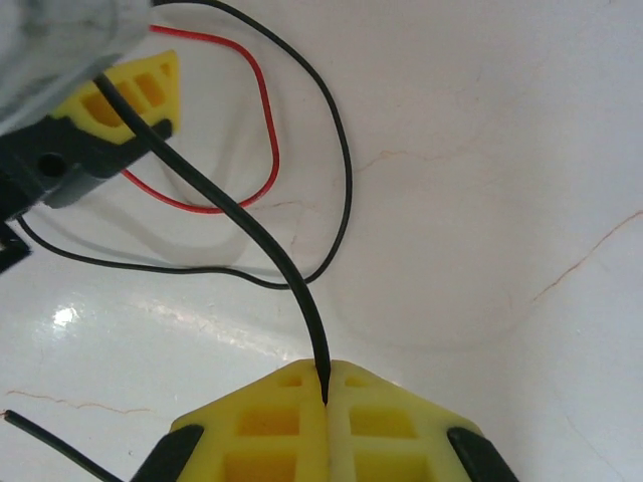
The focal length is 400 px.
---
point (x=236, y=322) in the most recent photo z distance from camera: 21.6 cm
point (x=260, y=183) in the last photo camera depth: 20.5 cm
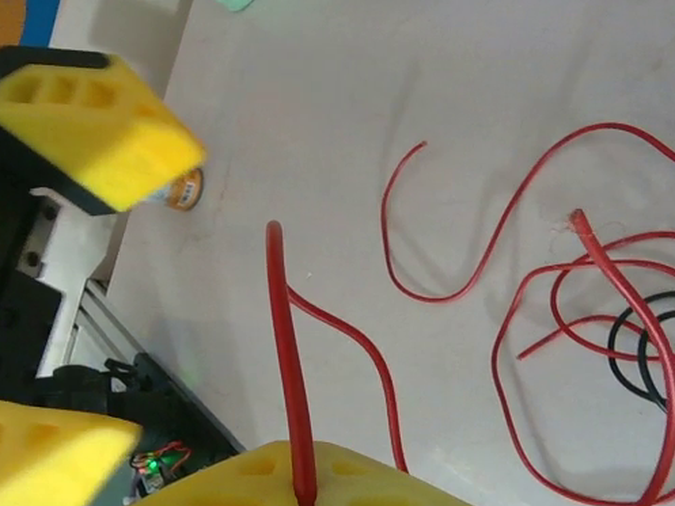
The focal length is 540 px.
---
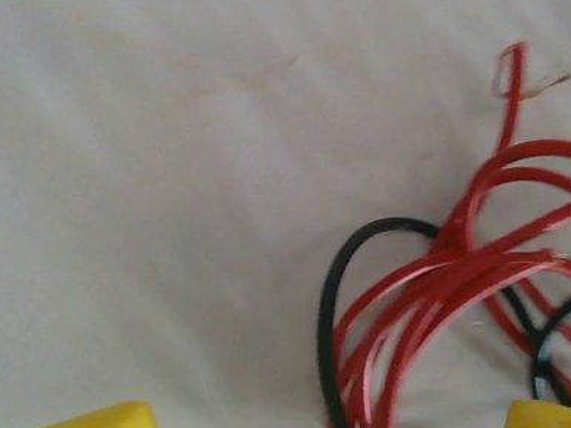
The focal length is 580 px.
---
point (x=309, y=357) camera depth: 14.2 cm
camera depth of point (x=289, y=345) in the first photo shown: 21.4 cm
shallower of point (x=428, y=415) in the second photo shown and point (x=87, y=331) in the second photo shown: point (x=428, y=415) in the second photo shown
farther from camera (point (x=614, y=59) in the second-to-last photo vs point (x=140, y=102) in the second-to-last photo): point (x=614, y=59) in the second-to-last photo
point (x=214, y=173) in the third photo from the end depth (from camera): 20.7 cm
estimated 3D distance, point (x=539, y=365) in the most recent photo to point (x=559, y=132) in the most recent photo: 6.3 cm
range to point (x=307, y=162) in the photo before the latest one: 46.2 cm
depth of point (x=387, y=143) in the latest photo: 14.8 cm
